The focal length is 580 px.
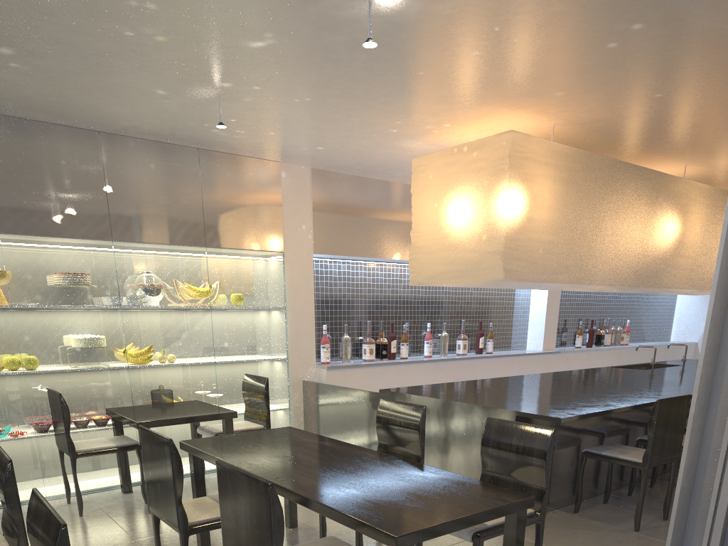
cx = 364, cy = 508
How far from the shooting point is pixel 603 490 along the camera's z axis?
2.21 meters

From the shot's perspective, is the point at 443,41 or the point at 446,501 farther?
the point at 443,41

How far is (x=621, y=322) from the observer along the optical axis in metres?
4.19

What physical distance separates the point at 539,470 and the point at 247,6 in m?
1.11

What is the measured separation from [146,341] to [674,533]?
6.21 feet

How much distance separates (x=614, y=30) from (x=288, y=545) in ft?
4.74

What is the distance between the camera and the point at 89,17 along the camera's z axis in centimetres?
120

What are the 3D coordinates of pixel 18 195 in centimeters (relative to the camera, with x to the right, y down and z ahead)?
(-110, -99, 186)

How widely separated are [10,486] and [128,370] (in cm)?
129

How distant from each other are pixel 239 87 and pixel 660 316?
4.18 meters

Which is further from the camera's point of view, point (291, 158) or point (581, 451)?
point (291, 158)

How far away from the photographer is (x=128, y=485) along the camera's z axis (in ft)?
7.29

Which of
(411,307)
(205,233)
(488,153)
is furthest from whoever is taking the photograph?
(411,307)

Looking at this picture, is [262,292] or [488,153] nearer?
[488,153]

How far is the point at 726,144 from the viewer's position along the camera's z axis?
2.11 metres

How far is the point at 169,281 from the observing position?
2207 mm

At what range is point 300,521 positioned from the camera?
193 cm

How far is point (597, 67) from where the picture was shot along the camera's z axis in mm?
1443

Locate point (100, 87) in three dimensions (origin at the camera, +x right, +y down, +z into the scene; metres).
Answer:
(-0.71, -1.13, 1.57)

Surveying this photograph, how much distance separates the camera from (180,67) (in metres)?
1.44

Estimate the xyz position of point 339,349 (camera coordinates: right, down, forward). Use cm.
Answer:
(-12, -79, 291)

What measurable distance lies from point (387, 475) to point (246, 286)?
1.51 m

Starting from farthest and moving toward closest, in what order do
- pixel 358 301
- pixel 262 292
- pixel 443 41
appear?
pixel 358 301, pixel 262 292, pixel 443 41
